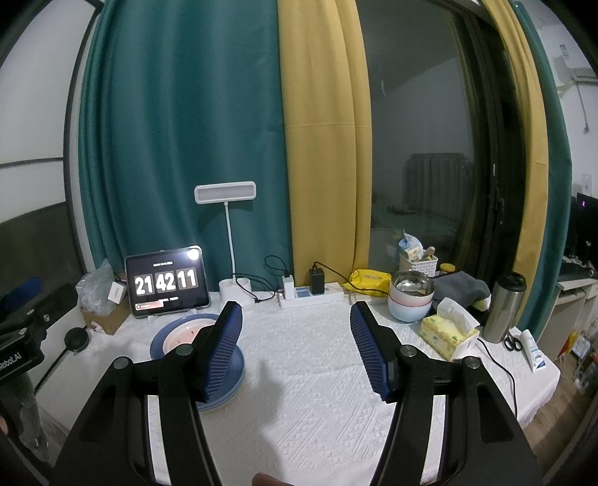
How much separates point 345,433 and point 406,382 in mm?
327

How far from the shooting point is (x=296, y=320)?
58.2 centimetres

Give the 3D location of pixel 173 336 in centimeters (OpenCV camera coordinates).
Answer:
(-23.4, 17.6, 36.9)

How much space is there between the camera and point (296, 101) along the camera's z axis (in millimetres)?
502

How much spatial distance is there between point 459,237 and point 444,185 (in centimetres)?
38.8

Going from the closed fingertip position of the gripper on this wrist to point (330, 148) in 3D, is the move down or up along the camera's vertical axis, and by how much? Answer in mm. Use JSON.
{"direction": "up", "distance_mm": 274}

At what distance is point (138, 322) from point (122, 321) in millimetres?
57

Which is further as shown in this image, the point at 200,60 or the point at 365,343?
the point at 200,60

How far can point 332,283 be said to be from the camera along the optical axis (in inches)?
27.89

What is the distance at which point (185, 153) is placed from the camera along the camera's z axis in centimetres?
57.1

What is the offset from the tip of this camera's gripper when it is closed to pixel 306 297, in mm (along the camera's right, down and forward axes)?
(27, 114, 513)

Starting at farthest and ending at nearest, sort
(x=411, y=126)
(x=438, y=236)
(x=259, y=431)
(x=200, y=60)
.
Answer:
1. (x=438, y=236)
2. (x=411, y=126)
3. (x=200, y=60)
4. (x=259, y=431)

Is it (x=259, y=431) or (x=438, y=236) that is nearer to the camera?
(x=259, y=431)

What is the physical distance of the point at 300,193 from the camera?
1.968 feet

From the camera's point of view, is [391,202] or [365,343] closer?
[365,343]

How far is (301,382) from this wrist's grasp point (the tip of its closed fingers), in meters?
0.341

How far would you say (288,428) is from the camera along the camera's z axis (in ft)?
0.928

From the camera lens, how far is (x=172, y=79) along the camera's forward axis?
473mm

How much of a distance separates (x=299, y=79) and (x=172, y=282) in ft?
2.128

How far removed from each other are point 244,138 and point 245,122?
45 mm

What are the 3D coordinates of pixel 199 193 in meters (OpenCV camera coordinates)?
(-0.238, -0.124, 0.518)

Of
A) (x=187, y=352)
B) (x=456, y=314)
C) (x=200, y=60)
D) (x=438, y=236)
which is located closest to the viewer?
(x=187, y=352)

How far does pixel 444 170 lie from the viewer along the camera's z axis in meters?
1.103

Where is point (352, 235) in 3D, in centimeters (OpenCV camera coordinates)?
(16.1, -2.4, 65.1)

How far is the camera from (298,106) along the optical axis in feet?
1.660

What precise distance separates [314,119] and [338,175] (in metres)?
0.158

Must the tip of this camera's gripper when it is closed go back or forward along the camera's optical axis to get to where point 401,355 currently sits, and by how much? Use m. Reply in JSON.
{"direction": "back", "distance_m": 0.057}
